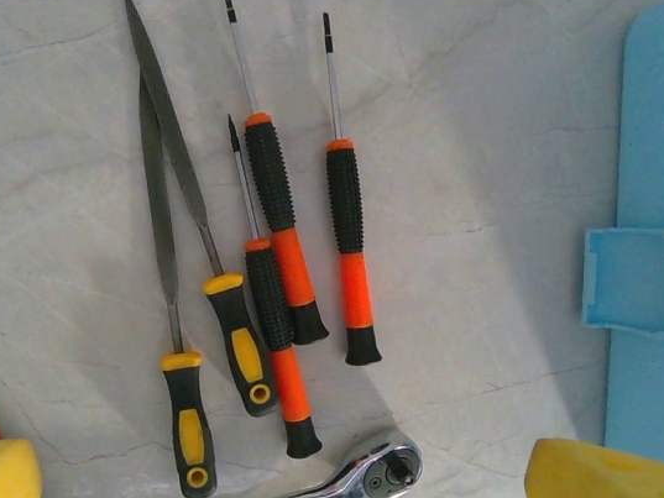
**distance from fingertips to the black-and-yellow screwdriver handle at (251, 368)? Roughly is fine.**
4 inches

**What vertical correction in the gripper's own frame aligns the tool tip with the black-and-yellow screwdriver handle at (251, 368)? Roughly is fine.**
down: 2 inches

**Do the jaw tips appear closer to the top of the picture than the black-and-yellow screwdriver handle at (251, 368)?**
no

